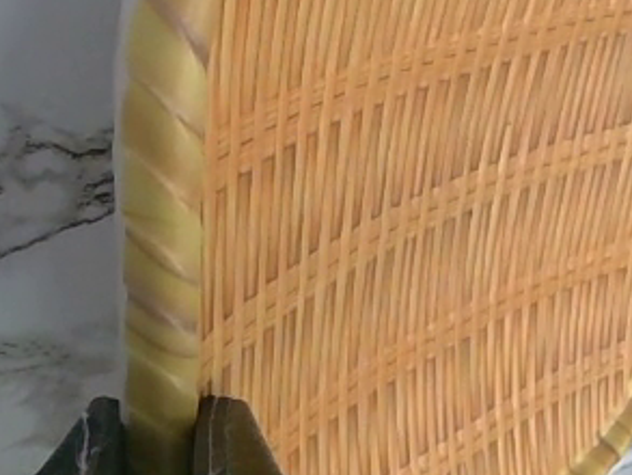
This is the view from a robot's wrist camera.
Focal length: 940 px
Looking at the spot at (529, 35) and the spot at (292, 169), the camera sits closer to the spot at (292, 169).
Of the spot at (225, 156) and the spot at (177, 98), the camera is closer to the spot at (177, 98).
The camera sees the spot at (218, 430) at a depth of 12 cm.
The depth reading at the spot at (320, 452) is 19 cm.
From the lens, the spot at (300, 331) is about 17 cm away.
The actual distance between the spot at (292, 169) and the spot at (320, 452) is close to 6 cm.
